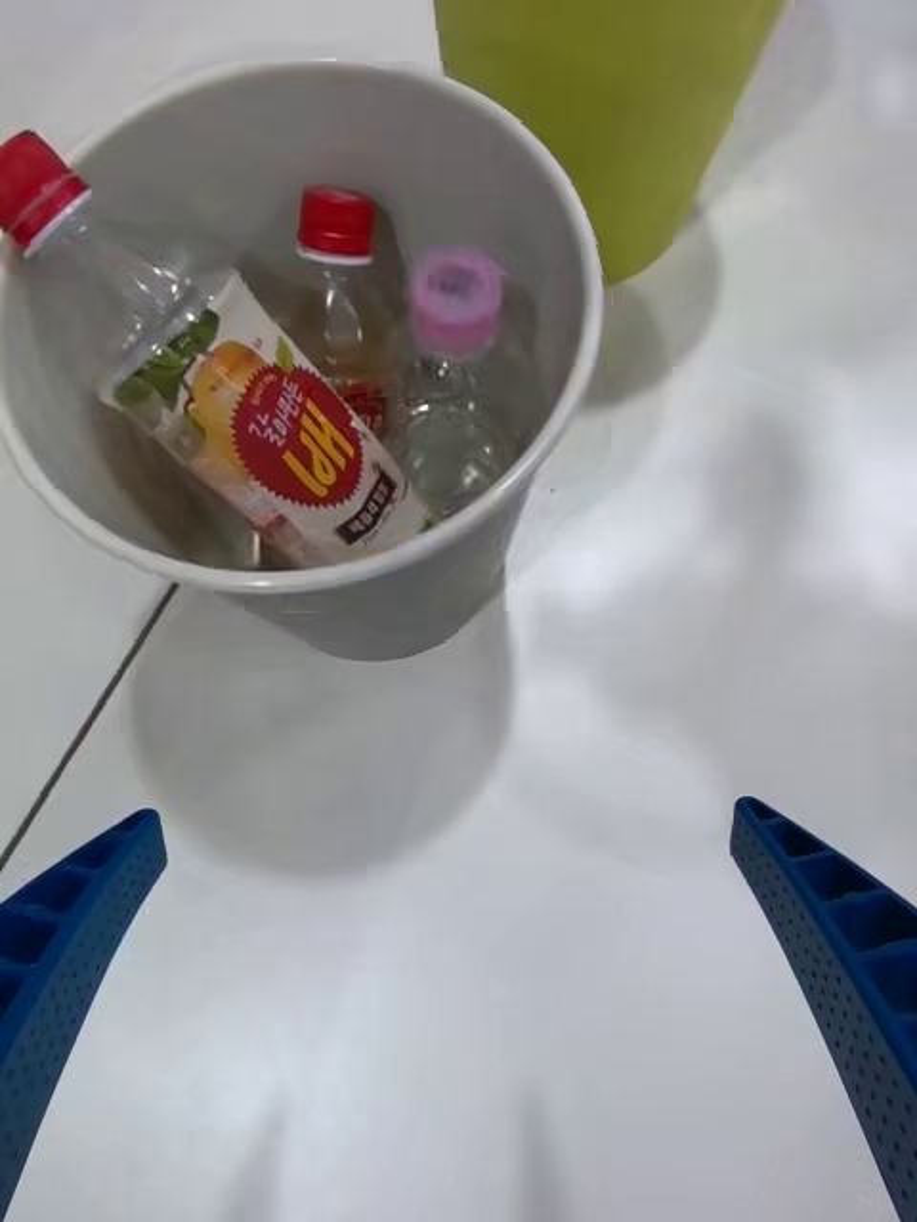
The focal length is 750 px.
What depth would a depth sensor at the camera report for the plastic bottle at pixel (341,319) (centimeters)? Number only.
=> 32.7
